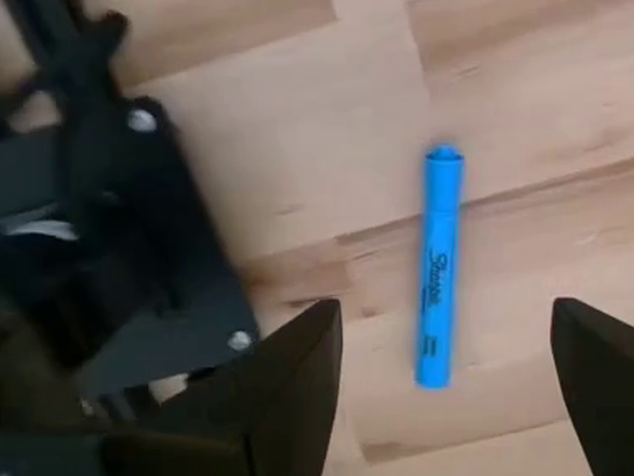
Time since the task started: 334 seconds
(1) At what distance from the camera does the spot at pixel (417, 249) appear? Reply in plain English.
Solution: Roughly 26.4 centimeters from the viewpoint.
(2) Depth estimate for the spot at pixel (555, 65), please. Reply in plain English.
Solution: Looks like 22.4 centimeters.
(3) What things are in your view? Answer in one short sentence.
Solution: I can see a blue Sharpie on a wooden surface, a black piece of equipment with screws, and dark gripper fingers.
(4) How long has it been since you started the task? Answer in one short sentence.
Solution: It has been 334 seconds since I started the task.
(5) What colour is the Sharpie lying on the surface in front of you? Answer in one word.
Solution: Blue
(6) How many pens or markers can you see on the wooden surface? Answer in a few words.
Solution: Just one
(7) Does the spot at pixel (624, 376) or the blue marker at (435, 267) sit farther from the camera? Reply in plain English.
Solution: The more distant is the blue marker at (435, 267).
